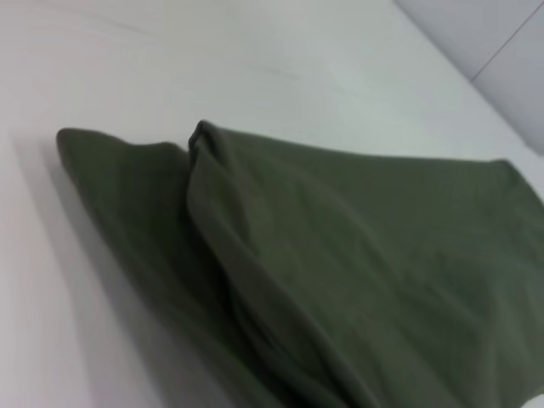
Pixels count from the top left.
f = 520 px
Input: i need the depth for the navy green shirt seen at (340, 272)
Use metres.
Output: 0.316 m
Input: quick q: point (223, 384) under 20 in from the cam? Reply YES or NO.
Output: YES
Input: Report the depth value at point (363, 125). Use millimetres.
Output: 532 mm
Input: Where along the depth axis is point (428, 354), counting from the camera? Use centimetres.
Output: 30.7 cm
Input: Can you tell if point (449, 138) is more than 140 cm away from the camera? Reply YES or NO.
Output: NO
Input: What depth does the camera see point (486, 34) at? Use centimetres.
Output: 101.8 cm
